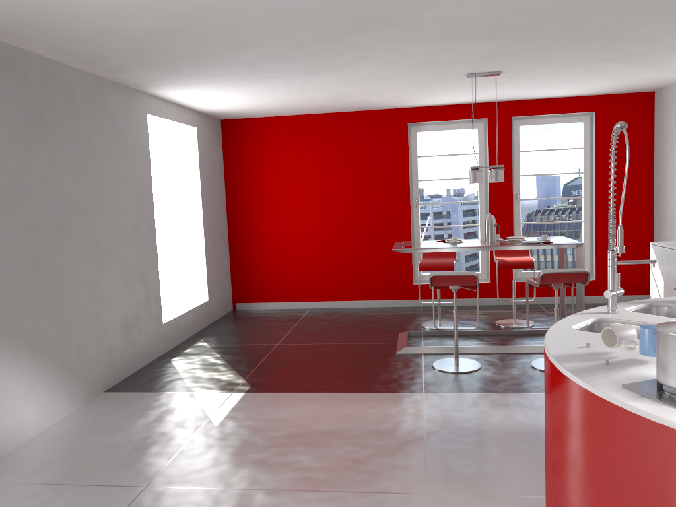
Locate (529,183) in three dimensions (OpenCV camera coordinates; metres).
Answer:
(2.47, -0.91, 7.55)

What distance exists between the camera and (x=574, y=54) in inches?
193

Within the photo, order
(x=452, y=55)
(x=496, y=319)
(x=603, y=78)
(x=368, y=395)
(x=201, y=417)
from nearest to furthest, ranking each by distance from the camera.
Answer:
1. (x=201, y=417)
2. (x=368, y=395)
3. (x=452, y=55)
4. (x=603, y=78)
5. (x=496, y=319)

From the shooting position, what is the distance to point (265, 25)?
3.67 metres

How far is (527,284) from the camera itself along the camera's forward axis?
199 inches

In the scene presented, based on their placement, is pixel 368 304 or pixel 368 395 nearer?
pixel 368 395

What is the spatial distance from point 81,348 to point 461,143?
5.20 metres

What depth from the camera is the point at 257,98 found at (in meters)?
6.31

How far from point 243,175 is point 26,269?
4.24 meters

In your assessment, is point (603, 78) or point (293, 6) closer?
point (293, 6)

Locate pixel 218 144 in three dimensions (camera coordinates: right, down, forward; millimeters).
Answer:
(-1589, -1449, 7763)

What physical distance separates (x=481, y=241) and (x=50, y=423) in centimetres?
402

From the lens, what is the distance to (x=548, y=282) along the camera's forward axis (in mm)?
4733

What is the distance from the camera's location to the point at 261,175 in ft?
25.9

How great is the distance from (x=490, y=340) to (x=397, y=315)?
1620 mm

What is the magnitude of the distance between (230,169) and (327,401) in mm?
4454

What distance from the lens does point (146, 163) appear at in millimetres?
5690

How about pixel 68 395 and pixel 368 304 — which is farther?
pixel 368 304

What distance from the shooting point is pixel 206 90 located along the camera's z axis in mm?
5727

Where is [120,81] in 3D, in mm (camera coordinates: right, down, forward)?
(-1911, -1511, 5143)

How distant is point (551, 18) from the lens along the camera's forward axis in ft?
12.5

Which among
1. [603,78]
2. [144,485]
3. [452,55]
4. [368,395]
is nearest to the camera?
[144,485]

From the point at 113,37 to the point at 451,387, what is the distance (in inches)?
136
